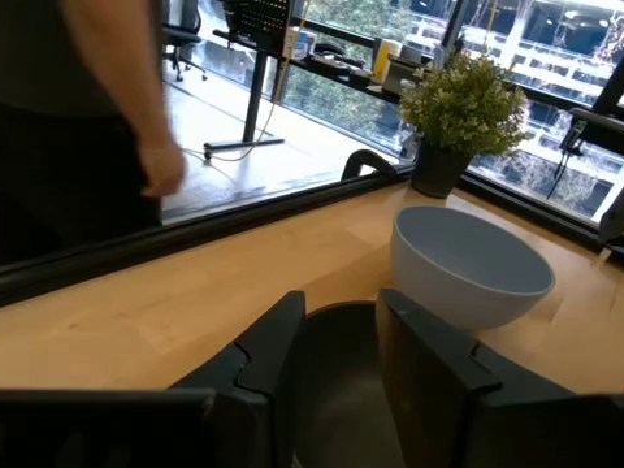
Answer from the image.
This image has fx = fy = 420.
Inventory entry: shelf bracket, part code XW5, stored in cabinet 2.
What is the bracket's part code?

The bracket's part code is XW5.

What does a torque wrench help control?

A torque wrench helps control how tightly a bolt or nut is turned.

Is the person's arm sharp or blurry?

The person's arm looks blurry.

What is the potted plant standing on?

The potted plant is standing on the light wooden table.

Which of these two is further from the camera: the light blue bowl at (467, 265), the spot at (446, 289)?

light blue bowl at (467, 265)

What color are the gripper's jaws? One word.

Black

